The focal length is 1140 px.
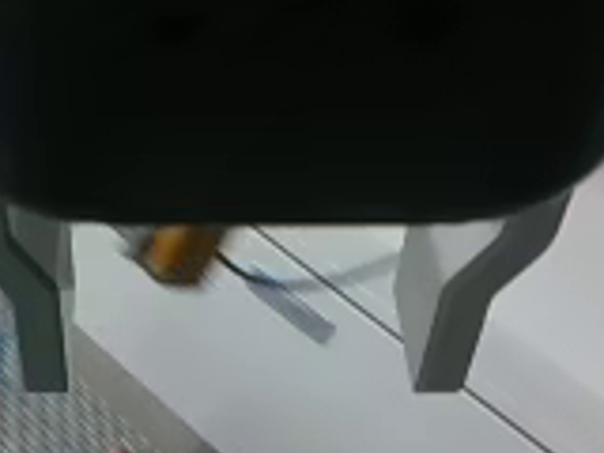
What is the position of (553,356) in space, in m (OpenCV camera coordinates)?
(0.291, 0.154, 1.382)

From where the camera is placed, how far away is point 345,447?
4.047ft

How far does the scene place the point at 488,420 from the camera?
1.169 meters

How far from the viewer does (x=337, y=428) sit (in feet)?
4.058

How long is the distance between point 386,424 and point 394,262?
17.2 cm

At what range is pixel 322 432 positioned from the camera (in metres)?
1.246

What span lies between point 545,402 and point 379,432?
18.0 centimetres

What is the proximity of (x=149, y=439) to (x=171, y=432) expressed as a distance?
0.034m

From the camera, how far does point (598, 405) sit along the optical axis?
1344 mm

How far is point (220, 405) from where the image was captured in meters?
1.301

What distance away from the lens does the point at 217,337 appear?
1.305 m

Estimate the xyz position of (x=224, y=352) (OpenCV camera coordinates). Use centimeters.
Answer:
(-8.7, 14.4, 130.2)

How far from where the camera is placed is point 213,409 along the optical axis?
130.6cm

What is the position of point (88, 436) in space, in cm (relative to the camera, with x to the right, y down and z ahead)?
(-13.3, 13.1, 70.3)

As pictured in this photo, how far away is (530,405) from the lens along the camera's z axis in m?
1.214
